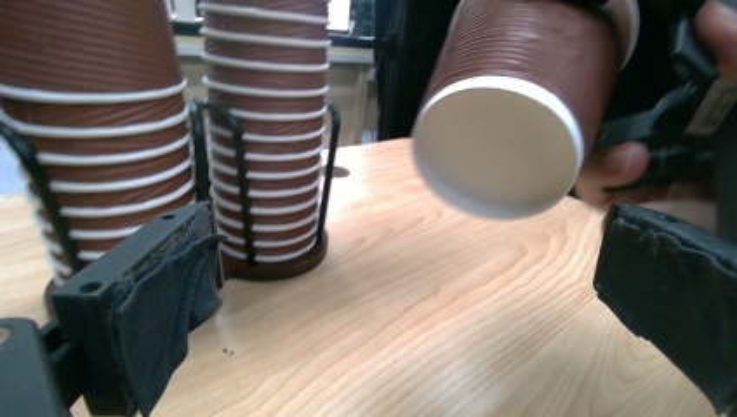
Compute the depth of the surface at (237, 313) in camera coordinates. Answer in cm.
Answer:
25.9cm
I'm wondering how far the surface at (374, 49) is from the surface at (263, 216). Answer in cm.
Answer:
157.0cm
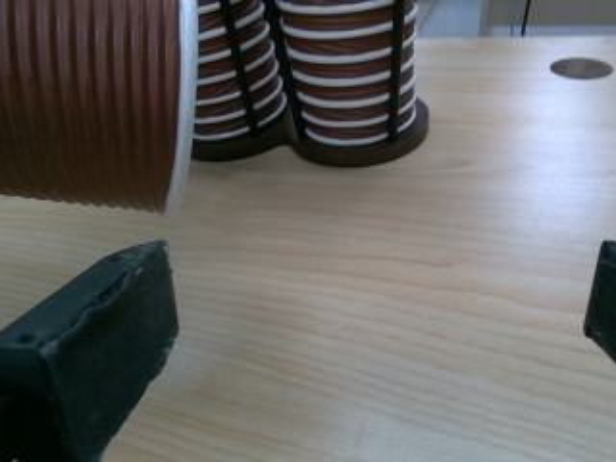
Compute the depth of the surface at (493, 201) in camera coordinates. Answer in cm.
Answer:
23.3cm
I'm wondering how far the surface at (18, 295) is from the surface at (283, 289). Answer in cm.
Answer:
14.9cm
